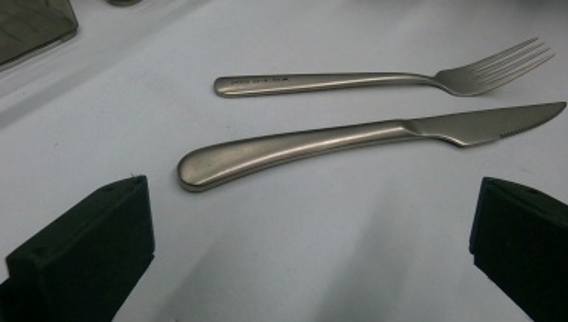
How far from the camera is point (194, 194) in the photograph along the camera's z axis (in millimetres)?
134

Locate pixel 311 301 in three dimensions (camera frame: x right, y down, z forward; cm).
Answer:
(1.0, 4.9, 11.7)

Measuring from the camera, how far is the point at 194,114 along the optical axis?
0.16 meters

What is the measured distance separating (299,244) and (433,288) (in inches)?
2.11

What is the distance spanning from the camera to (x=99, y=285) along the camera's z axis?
6.8cm

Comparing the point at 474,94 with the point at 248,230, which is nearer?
the point at 248,230

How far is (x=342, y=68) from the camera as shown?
198 millimetres

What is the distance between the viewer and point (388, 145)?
165 mm

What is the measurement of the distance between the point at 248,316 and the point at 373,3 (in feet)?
0.76

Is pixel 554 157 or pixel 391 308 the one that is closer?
pixel 391 308

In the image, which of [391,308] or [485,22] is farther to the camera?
[485,22]

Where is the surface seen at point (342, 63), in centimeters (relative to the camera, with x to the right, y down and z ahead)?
(3.5, -5.8, 20.1)

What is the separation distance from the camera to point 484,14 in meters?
0.27

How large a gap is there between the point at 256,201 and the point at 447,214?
0.08 meters

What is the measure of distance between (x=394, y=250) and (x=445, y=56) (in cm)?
15.2

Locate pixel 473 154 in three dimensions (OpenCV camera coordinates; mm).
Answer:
(97, -3, 172)

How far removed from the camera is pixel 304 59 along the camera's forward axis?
0.648ft

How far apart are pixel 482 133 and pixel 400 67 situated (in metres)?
0.06

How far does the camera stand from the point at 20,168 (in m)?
0.13

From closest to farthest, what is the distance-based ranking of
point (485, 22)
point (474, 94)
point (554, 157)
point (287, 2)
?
point (554, 157), point (474, 94), point (287, 2), point (485, 22)

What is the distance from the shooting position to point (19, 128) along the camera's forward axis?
0.459 feet

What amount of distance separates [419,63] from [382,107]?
5.5 centimetres

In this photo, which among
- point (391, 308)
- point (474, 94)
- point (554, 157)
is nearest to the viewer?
point (391, 308)
